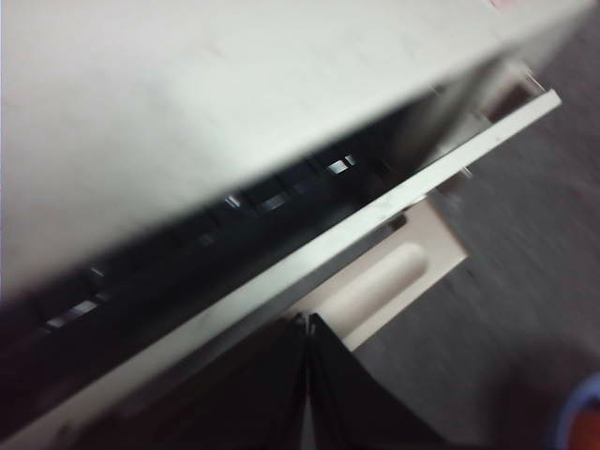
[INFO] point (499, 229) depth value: 15.0 in.
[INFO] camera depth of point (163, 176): 4.7 in.
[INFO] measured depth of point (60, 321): 5.9 in.
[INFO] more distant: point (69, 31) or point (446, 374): Point (446, 374).
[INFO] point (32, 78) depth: 5.1 in.
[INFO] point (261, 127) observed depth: 5.3 in.
